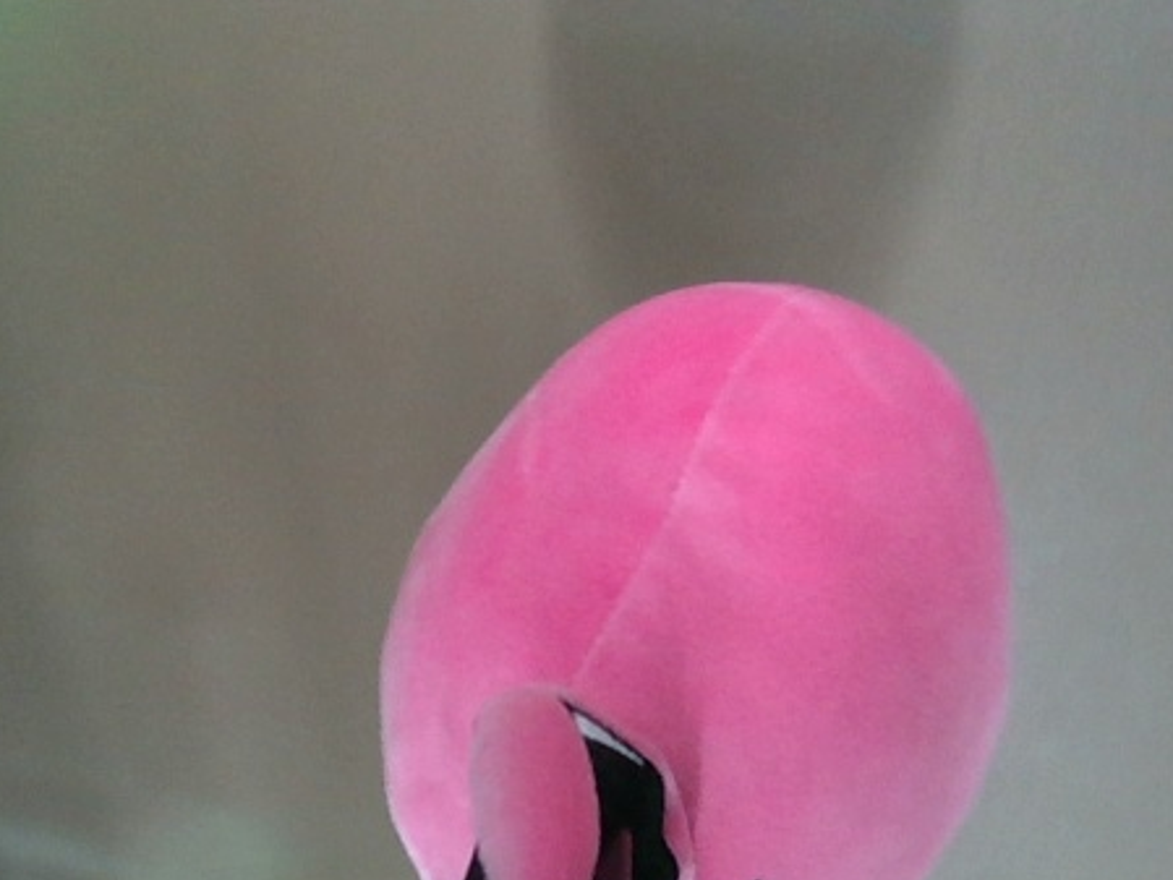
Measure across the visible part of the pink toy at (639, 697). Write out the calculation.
True span ≈ 15.2 cm
Opposite edges: (416, 860), (985, 448)
Apparent span = √((985 - 416)² + (860 - 448)²) = 702 px
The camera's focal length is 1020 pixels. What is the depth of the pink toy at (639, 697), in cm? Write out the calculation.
Depth = focal length · true span / apparent span = 1020 · 15.2 / 702 = 22.1 cm
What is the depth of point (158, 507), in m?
0.62
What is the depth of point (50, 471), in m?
0.64
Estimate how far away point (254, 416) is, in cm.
57.0
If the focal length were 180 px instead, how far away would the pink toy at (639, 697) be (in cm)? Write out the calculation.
Depth = focal length · true span / apparent span = 180 · 15.2 / 702 = 3.9 cm
